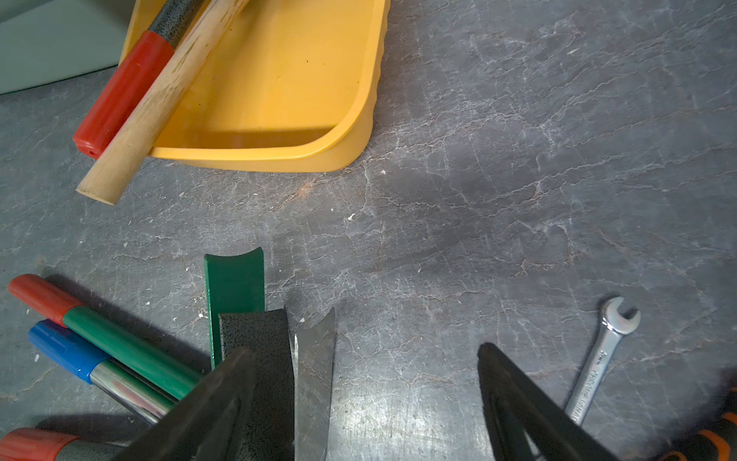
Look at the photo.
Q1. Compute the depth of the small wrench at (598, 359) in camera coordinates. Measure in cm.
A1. I'd estimate 16.9 cm.

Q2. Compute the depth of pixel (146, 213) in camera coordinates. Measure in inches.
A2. Somewhere near 11.8 in.

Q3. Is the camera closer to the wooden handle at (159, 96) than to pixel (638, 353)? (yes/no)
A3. No

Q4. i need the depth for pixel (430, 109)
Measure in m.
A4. About 0.232 m.

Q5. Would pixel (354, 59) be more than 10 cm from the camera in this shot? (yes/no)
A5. Yes

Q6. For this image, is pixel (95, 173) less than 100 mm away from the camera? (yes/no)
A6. No

